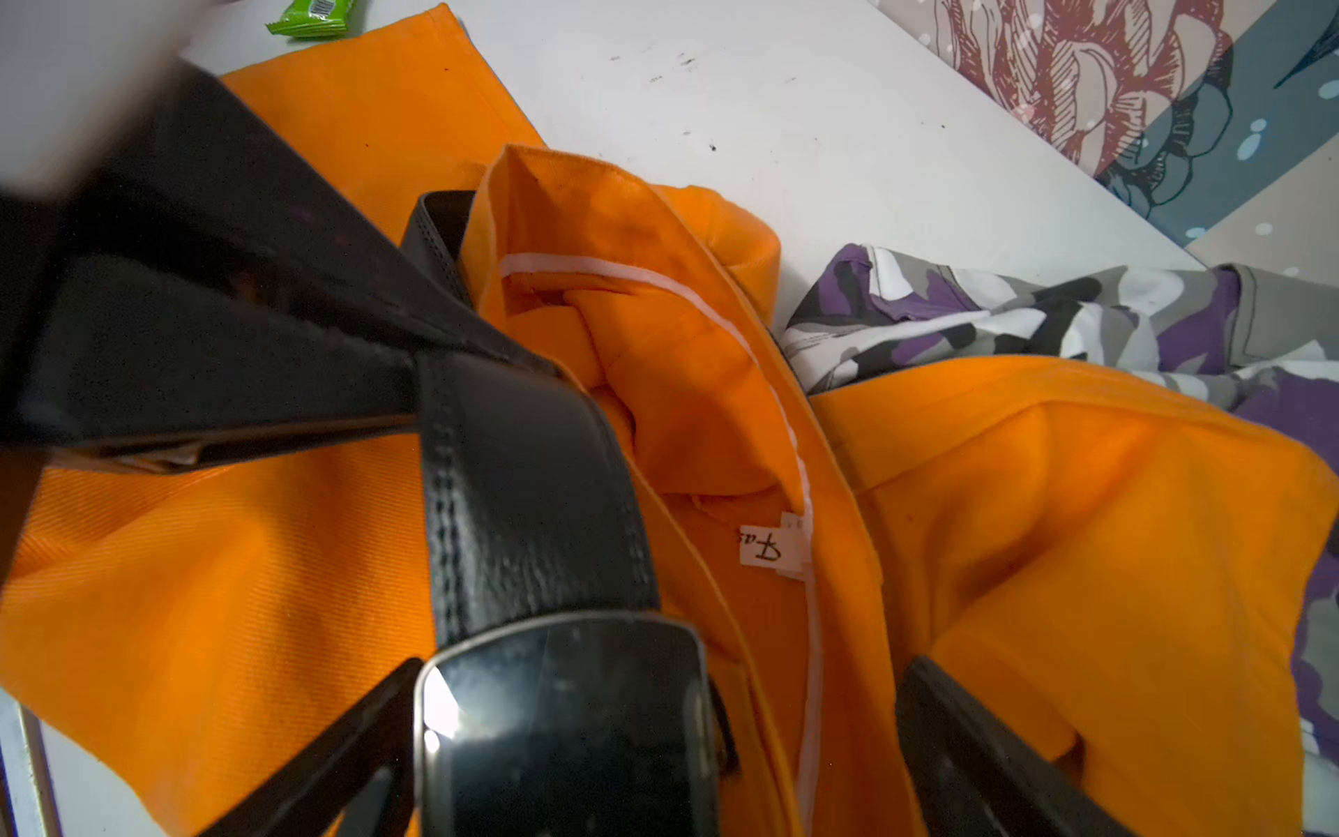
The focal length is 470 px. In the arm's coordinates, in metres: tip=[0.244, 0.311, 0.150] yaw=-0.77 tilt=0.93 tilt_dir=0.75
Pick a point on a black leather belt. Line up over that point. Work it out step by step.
Black leather belt: at (535, 501)
Spot straight below the gripper: (669, 681)
Offset right in the image ≈ -0.024 m
Offset up in the image ≈ 0.025 m
Image right, in the arm's axes = (cos(yaw), sin(yaw)) = (cos(-0.77), sin(-0.77)) = (0.718, -0.696)
Image up, in the arm's axes = (-sin(yaw), cos(yaw)) = (0.696, 0.718)
Move = offset right × image right + offset up × image up = -0.024 × (0.718, -0.696) + 0.025 × (0.696, 0.718) = (0.000, 0.035) m
Goal = tip + move = (0.244, 0.311) + (0.000, 0.035) = (0.244, 0.346) m
Length of the move = √(0.000² + 0.035²) = 0.035 m
Lined up before moving (within 0.02 m)? 0.035 ≥ 0.02, so no
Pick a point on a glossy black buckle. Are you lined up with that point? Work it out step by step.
Glossy black buckle: at (565, 733)
Spot straight below the gripper: (669, 681)
Offset right in the image ≈ -0.016 m
Offset up in the image ≈ -0.005 m
Image right, in the arm's axes = (cos(yaw), sin(yaw)) = (cos(-0.77), sin(-0.77)) = (0.718, -0.696)
Image up, in the arm's axes = (-sin(yaw), cos(yaw)) = (0.696, 0.718)
Move = offset right × image right + offset up × image up = -0.016 × (0.718, -0.696) + (-0.005) × (0.696, 0.718) = (-0.015, 0.008) m
Goal = tip + move = (0.244, 0.311) + (-0.015, 0.008) = (0.229, 0.319) m
Length of the move = √((-0.015)² + 0.008²) = 0.017 m
Lined up (within 0.02 m)? 0.017 < 0.02, so yes
